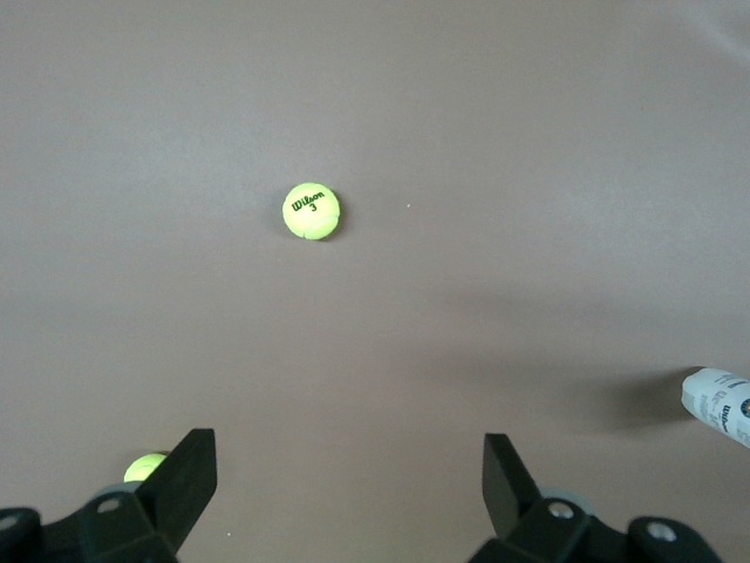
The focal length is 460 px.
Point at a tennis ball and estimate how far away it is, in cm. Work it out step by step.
Pixel: (311, 210)
Endpoints: (283, 211), (339, 211)
Apparent span = 339 - 283 = 56 px
Real span ≈ 6.7 cm
Distance from the camera = focal length × real span / apparent span = 460 × 6.7 / 56 = 55.0 cm
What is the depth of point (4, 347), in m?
0.613
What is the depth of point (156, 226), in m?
0.594
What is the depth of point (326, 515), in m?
0.644
